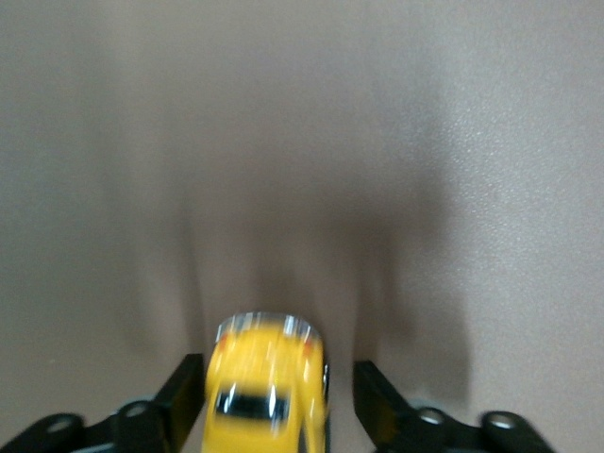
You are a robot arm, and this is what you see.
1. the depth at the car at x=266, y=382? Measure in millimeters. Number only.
122
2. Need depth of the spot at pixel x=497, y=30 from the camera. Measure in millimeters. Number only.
121
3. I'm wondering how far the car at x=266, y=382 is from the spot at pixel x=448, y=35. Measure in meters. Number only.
0.133
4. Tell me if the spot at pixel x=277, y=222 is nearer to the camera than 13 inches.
yes
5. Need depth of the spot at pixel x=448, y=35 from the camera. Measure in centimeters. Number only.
12.4
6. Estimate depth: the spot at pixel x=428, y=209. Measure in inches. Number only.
5.2
